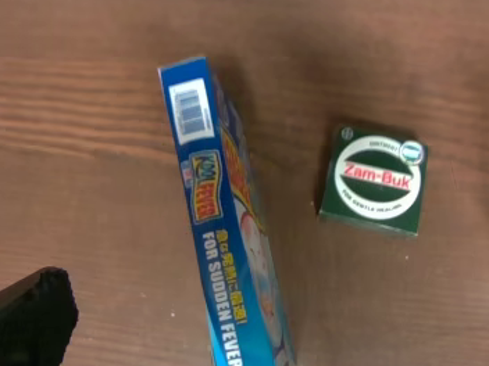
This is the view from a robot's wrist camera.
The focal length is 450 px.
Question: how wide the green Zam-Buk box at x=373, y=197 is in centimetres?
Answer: 6.1 centimetres

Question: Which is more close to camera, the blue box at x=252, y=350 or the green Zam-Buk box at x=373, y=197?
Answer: The blue box

